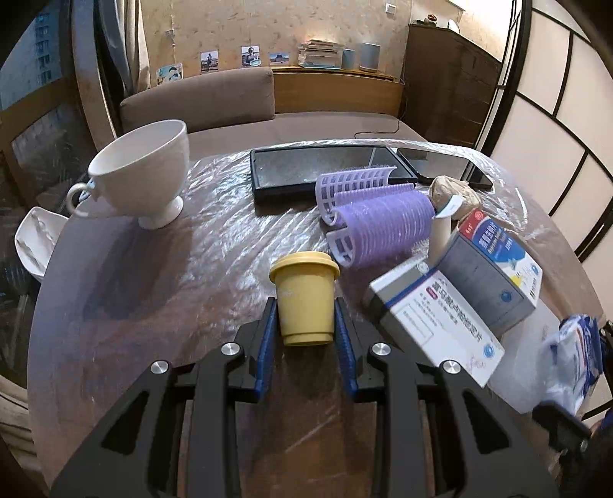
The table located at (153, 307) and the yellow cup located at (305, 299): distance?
~99 millimetres
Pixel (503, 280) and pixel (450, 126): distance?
~1846 millimetres
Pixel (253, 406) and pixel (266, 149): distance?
~211 millimetres
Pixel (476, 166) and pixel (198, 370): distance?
~390 millimetres
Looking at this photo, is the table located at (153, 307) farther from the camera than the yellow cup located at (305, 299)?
yes
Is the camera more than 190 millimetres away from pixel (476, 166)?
yes
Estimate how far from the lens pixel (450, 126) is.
~1346 millimetres
